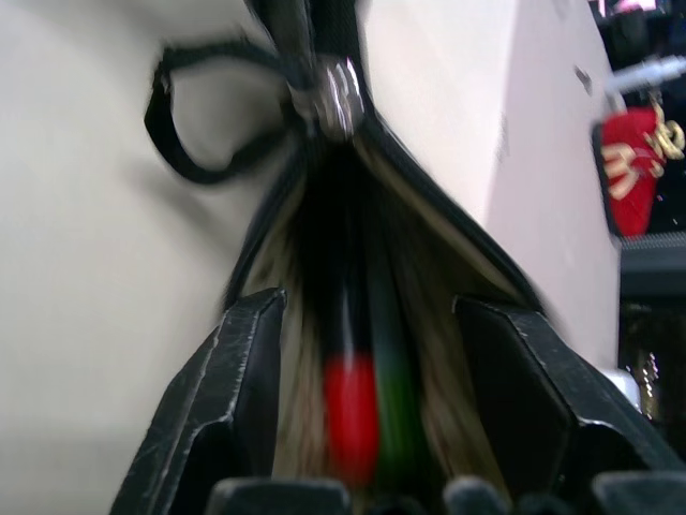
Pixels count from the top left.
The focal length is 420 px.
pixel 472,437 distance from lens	9.0 cm.
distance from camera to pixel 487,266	8.7 cm.
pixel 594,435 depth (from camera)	5.6 cm.
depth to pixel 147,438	5.6 cm.
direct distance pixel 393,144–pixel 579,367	5.5 cm.
